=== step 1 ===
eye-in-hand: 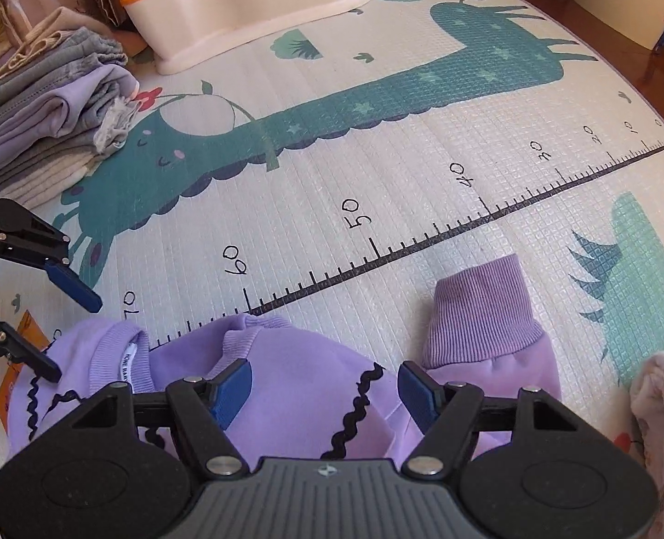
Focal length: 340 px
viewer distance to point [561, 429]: 6.6 centimeters
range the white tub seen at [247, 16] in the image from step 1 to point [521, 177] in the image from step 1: 41.9 centimeters
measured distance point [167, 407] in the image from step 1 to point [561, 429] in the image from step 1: 10.6 centimeters
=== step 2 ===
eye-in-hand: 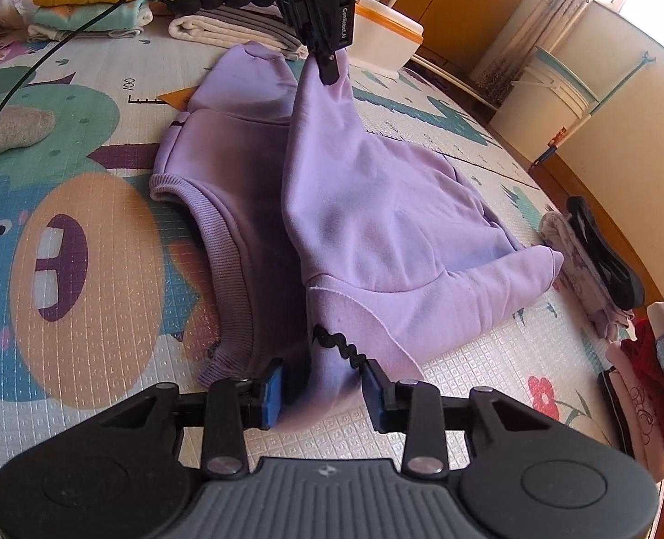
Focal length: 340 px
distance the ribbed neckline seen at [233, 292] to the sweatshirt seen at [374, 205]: 10.6 centimeters
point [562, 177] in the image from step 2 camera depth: 133.2 centimeters
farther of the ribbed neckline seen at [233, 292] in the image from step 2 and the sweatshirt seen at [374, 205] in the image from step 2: The sweatshirt
